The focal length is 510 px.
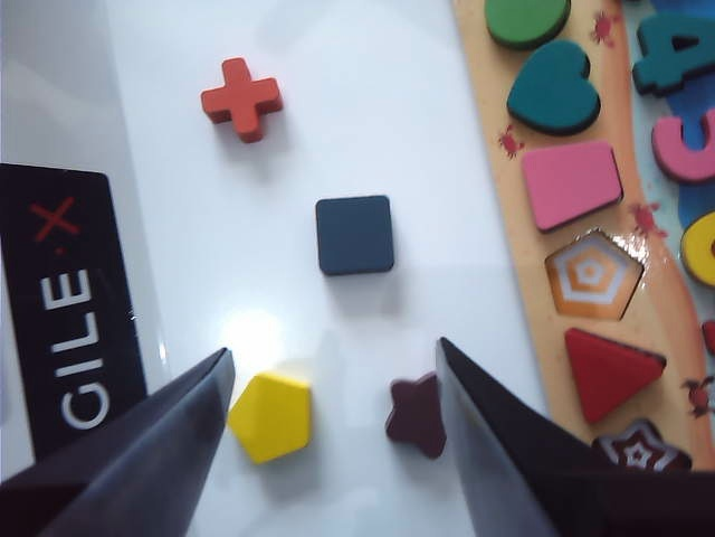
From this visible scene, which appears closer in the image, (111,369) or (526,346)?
(526,346)

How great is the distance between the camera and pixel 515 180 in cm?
23.1

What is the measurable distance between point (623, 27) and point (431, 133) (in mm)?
92

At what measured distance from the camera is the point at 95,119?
0.271 metres

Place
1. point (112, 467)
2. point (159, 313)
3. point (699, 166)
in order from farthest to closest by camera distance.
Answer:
point (159, 313) > point (699, 166) > point (112, 467)

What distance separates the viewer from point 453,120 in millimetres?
249

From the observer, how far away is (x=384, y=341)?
0.751ft

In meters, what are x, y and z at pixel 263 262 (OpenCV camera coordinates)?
(-0.049, -0.002, 0.247)

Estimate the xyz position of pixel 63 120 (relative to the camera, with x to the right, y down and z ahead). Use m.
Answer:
(-0.159, -0.077, 0.270)

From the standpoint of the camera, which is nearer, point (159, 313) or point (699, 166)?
point (699, 166)

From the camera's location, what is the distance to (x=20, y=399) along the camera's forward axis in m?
0.254

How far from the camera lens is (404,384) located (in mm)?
218

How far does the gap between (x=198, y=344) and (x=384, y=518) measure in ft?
0.382

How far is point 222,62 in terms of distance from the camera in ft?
0.844

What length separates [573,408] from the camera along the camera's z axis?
0.209m

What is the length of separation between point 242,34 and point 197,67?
1.13 inches

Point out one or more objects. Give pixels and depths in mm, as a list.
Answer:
- cube [354, 236]: 233 mm

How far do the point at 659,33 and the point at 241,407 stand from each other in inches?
9.28
